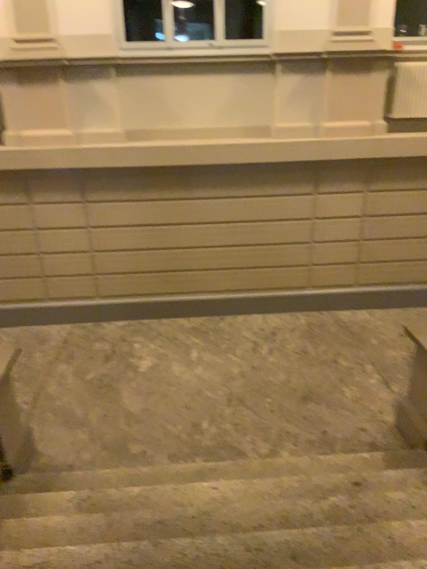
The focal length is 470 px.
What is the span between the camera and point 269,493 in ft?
10.1

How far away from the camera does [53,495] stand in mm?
3189

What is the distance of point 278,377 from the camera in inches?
194

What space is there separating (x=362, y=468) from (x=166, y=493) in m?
1.45

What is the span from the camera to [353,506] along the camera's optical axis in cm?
286

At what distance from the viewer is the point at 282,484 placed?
3217mm

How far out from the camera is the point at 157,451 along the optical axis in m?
3.89

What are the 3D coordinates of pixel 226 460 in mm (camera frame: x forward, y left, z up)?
(3707, -112, -1432)

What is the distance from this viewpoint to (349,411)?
4375 millimetres

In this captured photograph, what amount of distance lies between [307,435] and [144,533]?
5.96 ft

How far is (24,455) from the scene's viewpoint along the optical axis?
3.65 m

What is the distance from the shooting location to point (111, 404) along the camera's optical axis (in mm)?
4562

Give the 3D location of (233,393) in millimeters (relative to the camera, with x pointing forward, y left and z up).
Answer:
(4695, -209, -1148)

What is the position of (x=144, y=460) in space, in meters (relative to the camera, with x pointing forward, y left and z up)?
(3.76, 0.54, -1.45)
